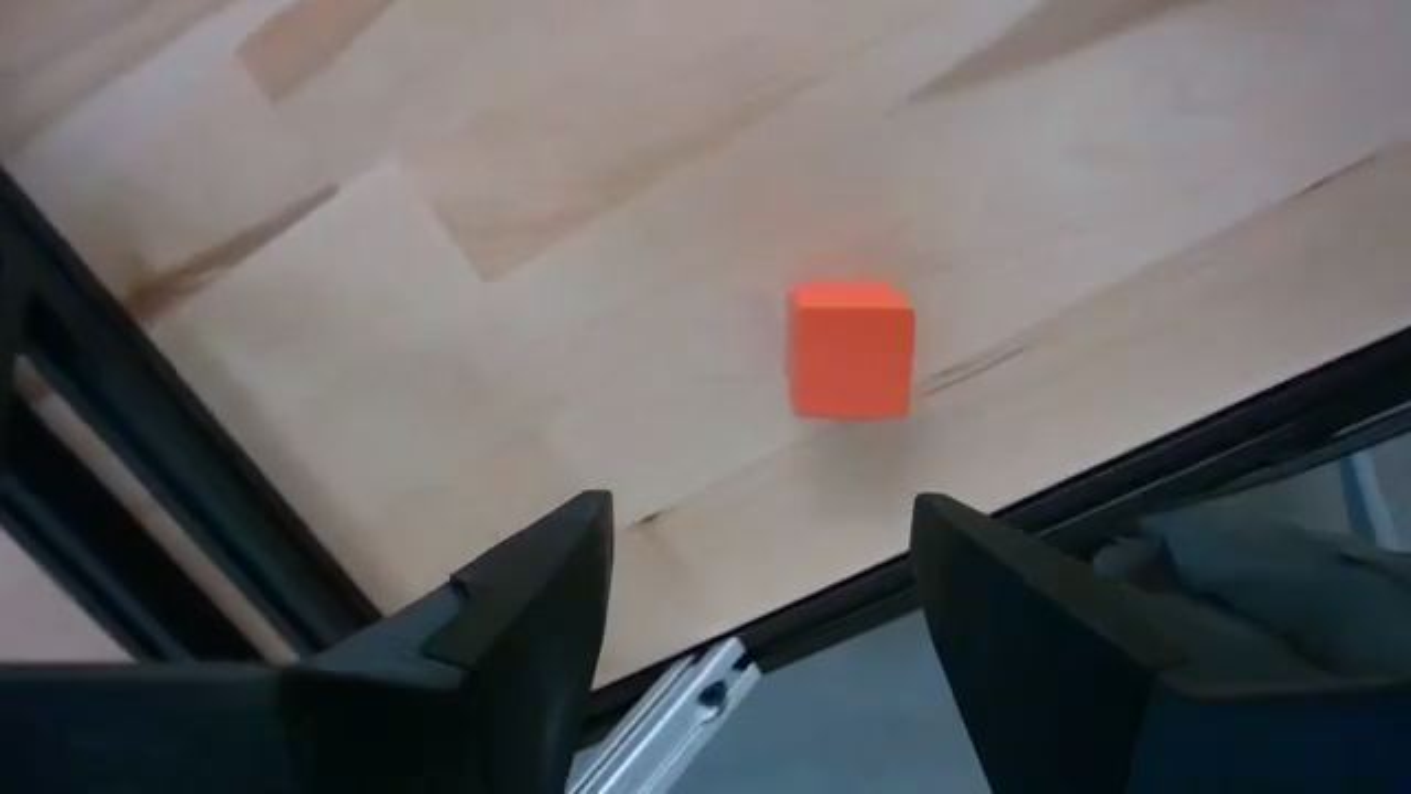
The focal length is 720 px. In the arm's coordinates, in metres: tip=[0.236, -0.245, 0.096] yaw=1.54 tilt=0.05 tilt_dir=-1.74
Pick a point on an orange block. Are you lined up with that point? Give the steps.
Orange block: at (849, 318)
Where the gripper would land: (764, 344)
Error right in the image ~ 0.021 m
Error up in the image ~ 0.015 m
Image right, in the arm's axes = (cos(yaw), sin(yaw)) = (cos(1.54), sin(1.54)) = (0.031, 1.000)
Image up, in the arm's axes = (-sin(yaw), cos(yaw)) = (-1.000, 0.031)
Move = error right * image right + error up * image up = 0.021 * (0.031, 1.000) + 0.015 * (-1.000, 0.031) = (-0.014, 0.021) m
New position = tip + move = (0.236, -0.245) + (-0.014, 0.021) = (0.222, -0.224) m
Distance to move = sqrt((-0.014)**2 + 0.021**2) = 0.025 m
Lined up (within 0.02 m)? 0.025 >= 0.02, so no
